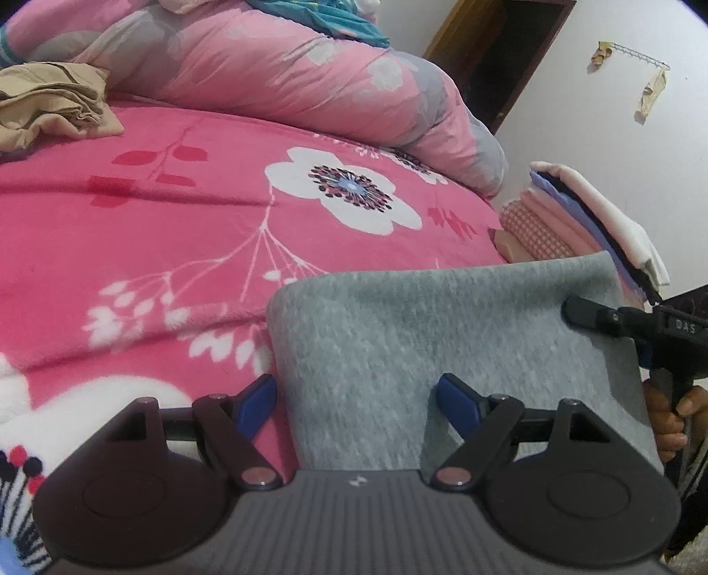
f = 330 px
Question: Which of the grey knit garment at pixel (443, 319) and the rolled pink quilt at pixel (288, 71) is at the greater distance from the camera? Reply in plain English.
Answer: It's the rolled pink quilt.

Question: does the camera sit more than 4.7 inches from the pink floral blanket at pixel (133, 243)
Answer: Yep.

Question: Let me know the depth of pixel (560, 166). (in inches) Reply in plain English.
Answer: Somewhere near 18.6 inches.

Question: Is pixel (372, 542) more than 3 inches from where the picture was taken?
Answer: Nope.

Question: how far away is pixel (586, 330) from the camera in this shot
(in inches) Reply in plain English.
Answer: It's roughly 7.0 inches from the lens.

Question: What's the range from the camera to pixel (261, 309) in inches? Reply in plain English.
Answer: 8.0 inches from the camera.

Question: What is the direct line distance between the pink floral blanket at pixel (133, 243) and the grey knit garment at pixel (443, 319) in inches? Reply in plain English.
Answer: Close to 8.4 inches.

